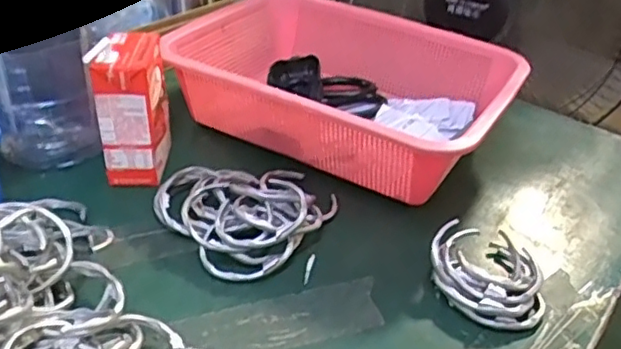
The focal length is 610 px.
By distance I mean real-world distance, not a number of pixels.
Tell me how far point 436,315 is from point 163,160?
0.259 m

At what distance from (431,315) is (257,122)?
0.225 m

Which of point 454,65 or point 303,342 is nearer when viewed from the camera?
point 303,342

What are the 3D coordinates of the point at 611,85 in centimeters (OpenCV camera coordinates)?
(33.2, -9.8, 66.5)

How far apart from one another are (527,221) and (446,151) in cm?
11.0

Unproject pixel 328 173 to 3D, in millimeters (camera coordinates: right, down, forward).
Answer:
(15, -1, 520)

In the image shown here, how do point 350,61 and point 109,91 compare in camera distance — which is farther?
point 350,61

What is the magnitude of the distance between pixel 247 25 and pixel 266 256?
1.000ft

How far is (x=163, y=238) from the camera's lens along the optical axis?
45.8 cm

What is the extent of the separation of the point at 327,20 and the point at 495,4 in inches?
7.20

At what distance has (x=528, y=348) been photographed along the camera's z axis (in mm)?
391

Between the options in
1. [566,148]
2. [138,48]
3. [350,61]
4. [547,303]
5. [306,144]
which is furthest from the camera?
[350,61]

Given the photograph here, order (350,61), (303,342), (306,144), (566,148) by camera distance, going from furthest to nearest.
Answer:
(350,61), (566,148), (306,144), (303,342)

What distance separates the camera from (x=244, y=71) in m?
0.658

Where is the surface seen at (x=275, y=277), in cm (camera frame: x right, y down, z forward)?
(-2.4, 7.2, 42.8)

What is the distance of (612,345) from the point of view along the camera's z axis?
128.1cm

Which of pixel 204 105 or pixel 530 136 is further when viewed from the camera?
pixel 530 136

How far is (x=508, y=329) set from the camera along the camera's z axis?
0.395 metres

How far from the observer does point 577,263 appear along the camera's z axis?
45.9 centimetres

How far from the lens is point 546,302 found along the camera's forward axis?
42.2cm

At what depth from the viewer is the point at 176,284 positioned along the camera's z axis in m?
0.417

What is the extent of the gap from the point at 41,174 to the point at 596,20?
0.607 meters

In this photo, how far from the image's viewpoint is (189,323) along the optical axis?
1.284ft
